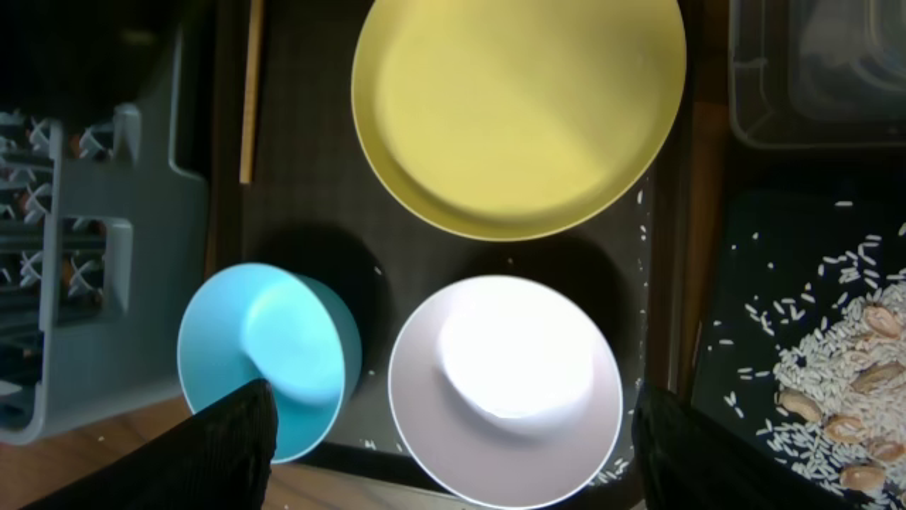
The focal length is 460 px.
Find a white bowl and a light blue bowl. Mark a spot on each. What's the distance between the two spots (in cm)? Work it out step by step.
White bowl: pixel (514, 448), depth: about 26.1 cm
Light blue bowl: pixel (269, 313), depth: about 31.8 cm
Offset across the image: about 17.6 cm
Depth offset = 31.8 - 26.1 = 5.7 cm
Total distance = sqrt(offset across the image^2 + depth offset^2) = sqrt(17.6^2 + 5.7^2) = 18.5 cm
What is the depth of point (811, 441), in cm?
23.4
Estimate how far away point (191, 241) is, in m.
0.325
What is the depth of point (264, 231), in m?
0.321
